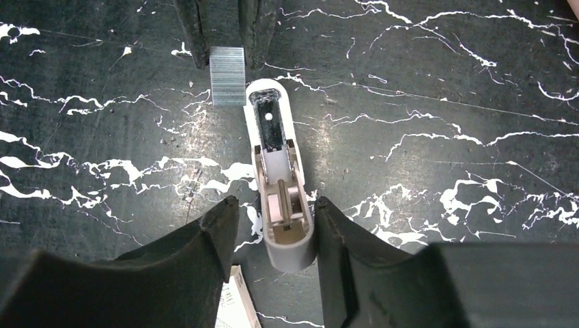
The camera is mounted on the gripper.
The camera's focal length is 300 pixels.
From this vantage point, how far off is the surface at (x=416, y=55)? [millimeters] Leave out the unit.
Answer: 186
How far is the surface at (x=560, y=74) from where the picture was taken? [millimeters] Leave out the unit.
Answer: 190
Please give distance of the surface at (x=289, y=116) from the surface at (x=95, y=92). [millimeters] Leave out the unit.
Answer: 121
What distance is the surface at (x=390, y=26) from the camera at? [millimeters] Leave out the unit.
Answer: 184
